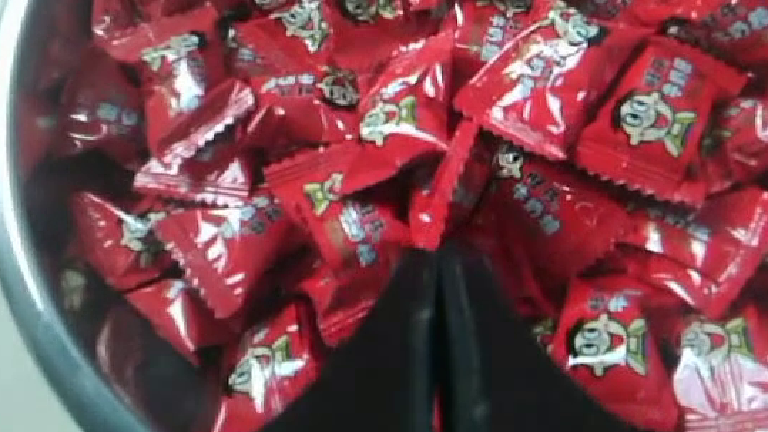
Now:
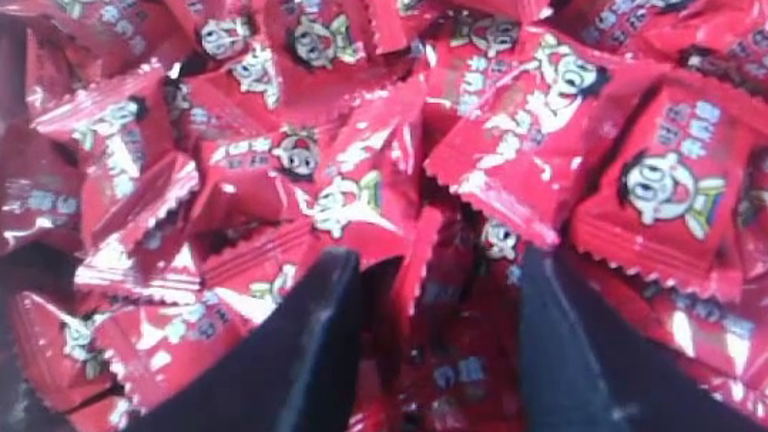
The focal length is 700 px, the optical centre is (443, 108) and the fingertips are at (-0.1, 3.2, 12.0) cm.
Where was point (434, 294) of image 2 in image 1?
[461, 197]
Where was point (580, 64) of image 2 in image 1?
[586, 21]
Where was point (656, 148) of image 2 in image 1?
[643, 89]
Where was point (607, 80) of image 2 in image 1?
[607, 34]
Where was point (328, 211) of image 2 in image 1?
[372, 126]
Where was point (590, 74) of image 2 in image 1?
[594, 29]
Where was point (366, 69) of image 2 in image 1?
[402, 25]
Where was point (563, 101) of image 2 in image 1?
[572, 49]
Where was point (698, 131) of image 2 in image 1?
[676, 79]
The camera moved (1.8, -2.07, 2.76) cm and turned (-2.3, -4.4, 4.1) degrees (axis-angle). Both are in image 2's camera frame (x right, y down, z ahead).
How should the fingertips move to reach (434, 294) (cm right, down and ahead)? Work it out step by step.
In image 1: (461, 197)
Lens distortion: small
Without the rotation = (461, 197) rotated by (2.3, 4.4, -4.1) degrees = (520, 166)
Parallax in y = 166 - 294 = -128 px
Pixels from centre = 166 - 108 = 58 px
Depth = (focal length * move down - pixels from centre * move ahead) / parallax = (700 * (-2.07) - 58 * 2.76) / (-128) = (-1449 - 160.08) / (-128) = -1609.08 / (-128) = 12.6 cm
Right of the camera = (x - centre x) * depth / focal length = (434 - 443) * 12.6 / 700 = -0.2 cm
Down from the camera = (y - centre y) * depth / focal length = (294 - 108) * 12.6 / 700 = 3.3 cm
From the fingertips = (right, down, depth) - fingertips = (-0.2, 3.3, 12.6) - (-0.1, 3.2, 12.0) = (-0.1, 0.1, 0.6) cm
Between the fingers? maybe
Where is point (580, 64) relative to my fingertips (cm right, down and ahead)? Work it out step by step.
In image 1: (586, 21)
Lens distortion: small
Without the rotation = (586, 21) rotated by (2.3, 4.4, -4.1) degrees = (636, -22)
Parallax in y = -22 - 64 = -86 px
Pixels from centre = -22 - 108 = -130 px
Depth = (focal length * move down - pixels from centre * move ahead) / parallax = (700 * (-2.07) - (-130) * 2.76) / (-86) = (-1449 - (-358.8)) / (-86) = -1090.2 / (-86) = 12.7 cm
Right of the camera = (x - centre x) * depth / focal length = (580 - 443) * 12.7 / 700 = 2.5 cm
Down from the camera = (y - centre y) * depth / focal length = (64 - 108) * 12.7 / 700 = -0.8 cm
From the fingertips = (right, down, depth) - fingertips = (2.5, -0.8, 12.7) - (-0.1, 3.2, 12.0) = (2.6, -4.0, 0.7) cm
Between the fingers? no
